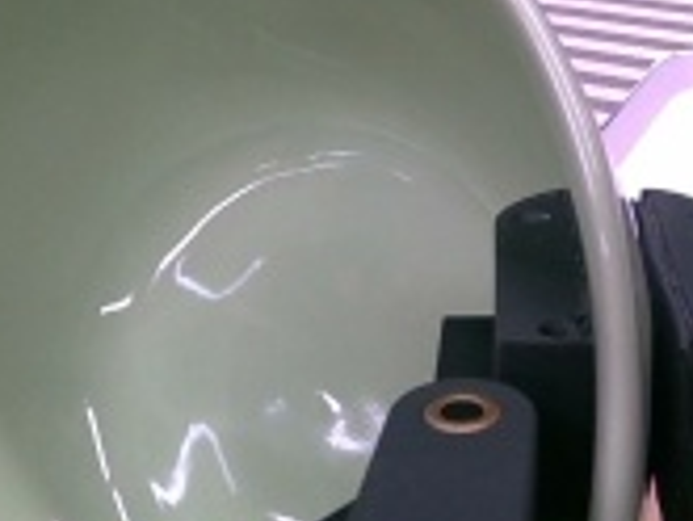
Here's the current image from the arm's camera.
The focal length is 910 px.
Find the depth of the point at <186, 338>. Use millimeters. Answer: About 172mm from the camera.
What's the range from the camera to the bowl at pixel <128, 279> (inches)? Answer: About 6.8in.
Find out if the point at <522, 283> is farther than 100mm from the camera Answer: No.
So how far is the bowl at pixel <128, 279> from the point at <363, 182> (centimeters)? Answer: Roughly 4.7cm.
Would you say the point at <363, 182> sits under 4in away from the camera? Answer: No.
